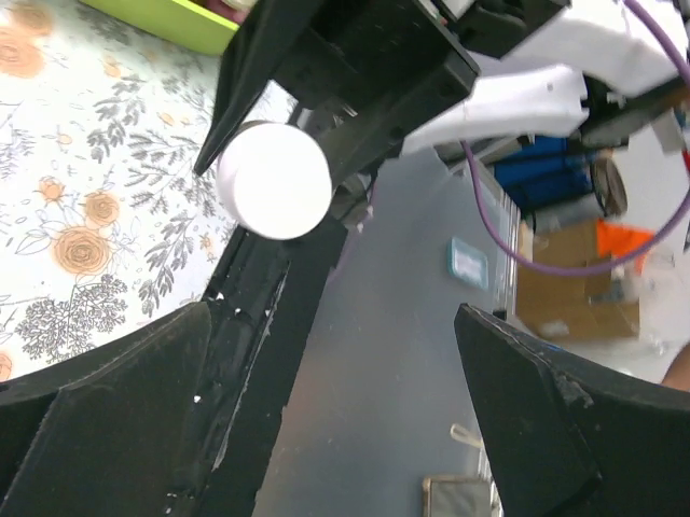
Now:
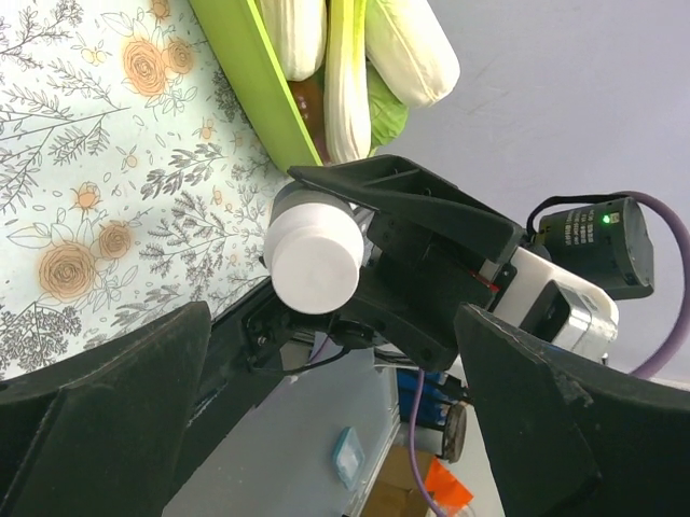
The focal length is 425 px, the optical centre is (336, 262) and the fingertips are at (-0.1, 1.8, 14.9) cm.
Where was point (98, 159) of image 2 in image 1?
[36, 155]
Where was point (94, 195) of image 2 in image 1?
[56, 185]
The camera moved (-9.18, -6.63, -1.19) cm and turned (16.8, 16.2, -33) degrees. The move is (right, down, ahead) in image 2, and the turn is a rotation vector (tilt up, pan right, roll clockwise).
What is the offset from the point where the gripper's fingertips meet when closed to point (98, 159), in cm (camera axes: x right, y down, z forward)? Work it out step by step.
Same point in image 1: (36, 155)
Lens distortion: small
Without the rotation = (36, 155) rotated by (-16.8, -16.2, 33) degrees = (-42, 64)
Shift in x = -42 - 98 = -140 px
Pixels from centre = -42 - 336 = -378 px
Depth = (focal length × move right - pixels from centre × move ahead) / shift = (425 × (-9.18) - (-378) × (-1.19)) / (-140) = (-3901.5 - 449.82) / (-140) = -4351.32 / (-140) = 31.1 cm
Right of the camera ≈ -17.7 cm
Down from the camera ≈ -7.6 cm
From the fingertips = (right, down, depth) - fingertips = (-17.7, -7.6, 31.1) - (-0.1, 1.8, 14.9) = (-17.6, -9.4, 16.2) cm
If I closed now, would that point be between the fingertips? no
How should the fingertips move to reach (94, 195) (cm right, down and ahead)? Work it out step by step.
Same point in image 1: (56, 185)
Lens distortion: small
Without the rotation = (56, 185) rotated by (-16.8, -16.2, 33) degrees = (-47, 101)
Shift in x = -47 - 94 = -141 px
Pixels from centre = -47 - 336 = -383 px
Depth = (focal length × move right - pixels from centre × move ahead) / shift = (425 × (-9.18) - (-383) × (-1.19)) / (-141) = (-3901.5 - 455.77) / (-141) = -4357.27 / (-141) = 30.9 cm
Right of the camera ≈ -17.9 cm
Down from the camera ≈ -4.9 cm
From the fingertips = (right, down, depth) - fingertips = (-17.9, -4.9, 30.9) - (-0.1, 1.8, 14.9) = (-17.8, -6.7, 16.0) cm
If I closed now, would that point be between the fingertips? no
